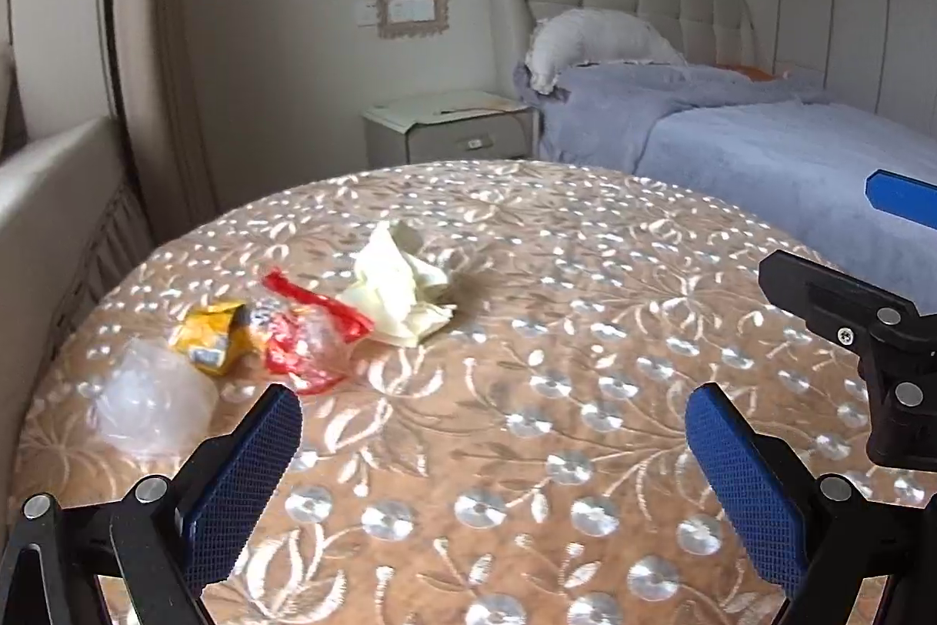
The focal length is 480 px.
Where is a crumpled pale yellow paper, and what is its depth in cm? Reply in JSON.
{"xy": [400, 285], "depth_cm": 31.8}
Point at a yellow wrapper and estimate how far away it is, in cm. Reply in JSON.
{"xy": [211, 336], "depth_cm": 29.0}
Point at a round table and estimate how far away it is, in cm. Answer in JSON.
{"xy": [565, 517], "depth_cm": 21.1}
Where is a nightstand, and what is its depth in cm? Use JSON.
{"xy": [450, 124], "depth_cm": 135.9}
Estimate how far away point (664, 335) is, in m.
0.334
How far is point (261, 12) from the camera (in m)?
1.202
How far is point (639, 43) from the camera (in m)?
1.679
